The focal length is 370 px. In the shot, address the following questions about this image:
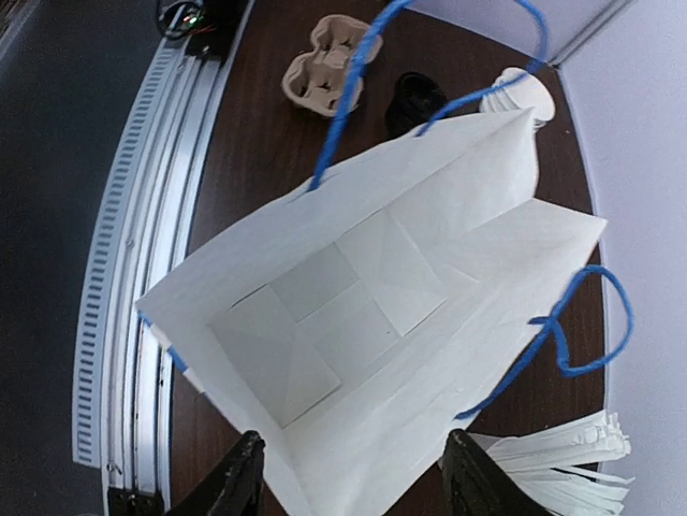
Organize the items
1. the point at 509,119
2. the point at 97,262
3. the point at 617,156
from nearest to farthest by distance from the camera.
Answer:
the point at 509,119
the point at 97,262
the point at 617,156

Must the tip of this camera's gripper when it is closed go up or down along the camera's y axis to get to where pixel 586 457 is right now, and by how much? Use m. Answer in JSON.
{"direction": "down", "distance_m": 0.138}

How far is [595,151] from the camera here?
65.3 cm

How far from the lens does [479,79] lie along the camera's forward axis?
0.61 m

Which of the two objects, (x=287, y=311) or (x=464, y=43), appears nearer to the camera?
(x=287, y=311)

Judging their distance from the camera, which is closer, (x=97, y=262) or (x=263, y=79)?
(x=97, y=262)

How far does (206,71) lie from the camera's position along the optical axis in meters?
0.47

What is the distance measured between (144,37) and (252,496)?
64.4 centimetres

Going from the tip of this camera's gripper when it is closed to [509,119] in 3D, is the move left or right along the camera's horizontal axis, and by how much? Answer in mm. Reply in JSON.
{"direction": "right", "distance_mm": 110}

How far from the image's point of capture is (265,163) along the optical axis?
1.515ft

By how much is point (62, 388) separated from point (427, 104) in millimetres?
624

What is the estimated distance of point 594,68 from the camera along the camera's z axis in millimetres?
637

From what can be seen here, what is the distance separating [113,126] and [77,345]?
296mm

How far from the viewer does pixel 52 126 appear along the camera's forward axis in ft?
1.27

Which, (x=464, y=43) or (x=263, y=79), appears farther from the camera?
(x=464, y=43)

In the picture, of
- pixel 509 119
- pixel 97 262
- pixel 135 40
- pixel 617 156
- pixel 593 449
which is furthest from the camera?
pixel 617 156

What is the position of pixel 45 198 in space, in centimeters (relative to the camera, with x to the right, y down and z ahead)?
(-40.5, -7.6, 36.6)

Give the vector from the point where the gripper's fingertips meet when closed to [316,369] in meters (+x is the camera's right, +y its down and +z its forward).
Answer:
(-0.040, 0.078, 0.319)

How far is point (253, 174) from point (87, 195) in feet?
0.75

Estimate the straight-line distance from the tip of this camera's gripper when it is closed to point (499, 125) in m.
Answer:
0.23

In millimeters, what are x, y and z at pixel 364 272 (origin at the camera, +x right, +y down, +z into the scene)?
(19, 21, 451)

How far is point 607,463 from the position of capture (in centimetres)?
49.7

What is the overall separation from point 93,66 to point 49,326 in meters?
0.40

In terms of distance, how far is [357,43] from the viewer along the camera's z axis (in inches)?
21.33

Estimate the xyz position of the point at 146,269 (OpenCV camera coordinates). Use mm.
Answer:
(-242, 16, 390)

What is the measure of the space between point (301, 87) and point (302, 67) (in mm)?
33

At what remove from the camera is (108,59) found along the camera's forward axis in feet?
1.42
